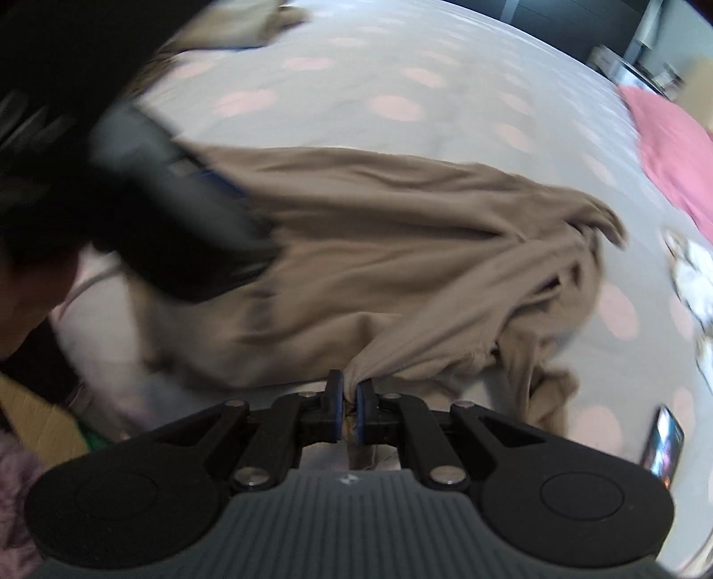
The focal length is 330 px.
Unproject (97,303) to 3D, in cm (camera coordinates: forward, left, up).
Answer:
(23.1, 22.0, -0.3)

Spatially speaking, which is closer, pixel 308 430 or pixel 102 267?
pixel 308 430

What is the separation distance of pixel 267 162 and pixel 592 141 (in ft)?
2.22

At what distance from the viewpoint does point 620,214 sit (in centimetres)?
40.4

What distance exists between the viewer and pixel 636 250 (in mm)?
369

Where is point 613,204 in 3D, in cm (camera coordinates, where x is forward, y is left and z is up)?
(41.3, -43.7, 15.9)

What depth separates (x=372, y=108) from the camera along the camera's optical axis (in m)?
0.41

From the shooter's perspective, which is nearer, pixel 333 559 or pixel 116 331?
pixel 333 559

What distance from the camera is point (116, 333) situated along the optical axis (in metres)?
0.22

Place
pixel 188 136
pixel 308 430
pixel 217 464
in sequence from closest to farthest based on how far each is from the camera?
1. pixel 217 464
2. pixel 308 430
3. pixel 188 136

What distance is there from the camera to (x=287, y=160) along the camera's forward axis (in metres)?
0.28

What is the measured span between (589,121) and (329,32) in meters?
0.66

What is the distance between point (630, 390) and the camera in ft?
0.85

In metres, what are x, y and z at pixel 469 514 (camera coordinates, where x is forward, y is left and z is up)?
(0.045, -0.020, -0.036)

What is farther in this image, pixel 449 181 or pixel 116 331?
pixel 449 181

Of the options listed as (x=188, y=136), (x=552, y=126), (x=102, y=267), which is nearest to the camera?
(x=102, y=267)

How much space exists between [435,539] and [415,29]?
3.273ft

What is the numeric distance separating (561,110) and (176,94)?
777mm

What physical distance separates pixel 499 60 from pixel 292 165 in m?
0.78

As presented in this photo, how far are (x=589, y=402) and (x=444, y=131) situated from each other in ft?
1.24

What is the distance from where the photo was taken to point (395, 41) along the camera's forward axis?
0.58 metres

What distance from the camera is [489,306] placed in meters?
0.18

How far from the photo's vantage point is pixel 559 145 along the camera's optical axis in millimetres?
462
